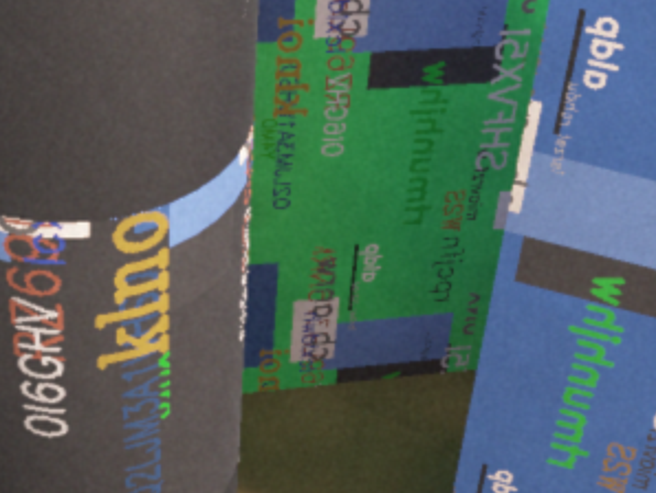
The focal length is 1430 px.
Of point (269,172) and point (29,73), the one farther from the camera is point (269,172).
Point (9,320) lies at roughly 299 mm from the camera.
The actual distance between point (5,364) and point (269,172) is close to 106 mm.
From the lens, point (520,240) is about 313 mm away.
